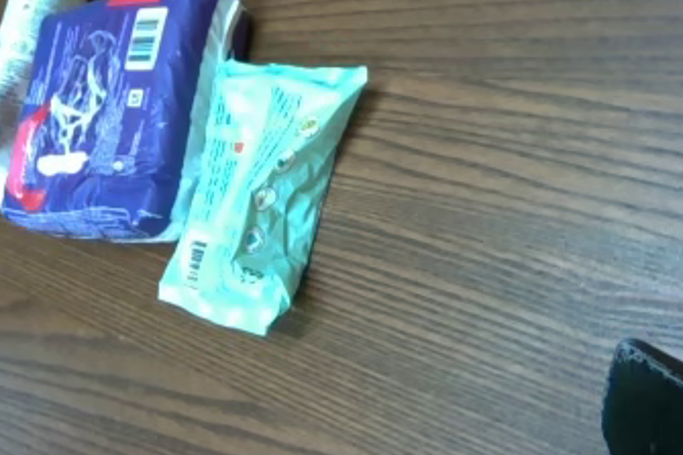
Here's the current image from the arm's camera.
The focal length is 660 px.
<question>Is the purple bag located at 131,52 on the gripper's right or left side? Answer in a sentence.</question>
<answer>To line up with the purple bag located at 131,52, the gripper must shift left.</answer>
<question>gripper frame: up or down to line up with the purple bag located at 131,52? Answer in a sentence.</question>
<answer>In the gripper's frame, pointing straight at the purple bag located at 131,52 requires the gripper to move down.</answer>
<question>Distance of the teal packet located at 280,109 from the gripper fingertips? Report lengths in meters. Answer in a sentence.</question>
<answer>The distance from the fingertips to the teal packet located at 280,109 is 0.215 m.</answer>
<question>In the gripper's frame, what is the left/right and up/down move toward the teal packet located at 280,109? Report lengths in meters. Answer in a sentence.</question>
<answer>Aligning the claw with the teal packet located at 280,109 in the gripper's own frame takes 0.002 m left and 0.045 m down.</answer>
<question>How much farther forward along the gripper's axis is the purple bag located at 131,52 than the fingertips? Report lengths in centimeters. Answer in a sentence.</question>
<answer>The axial distance from the jaws to the purple bag located at 131,52 is 24.3 cm.</answer>
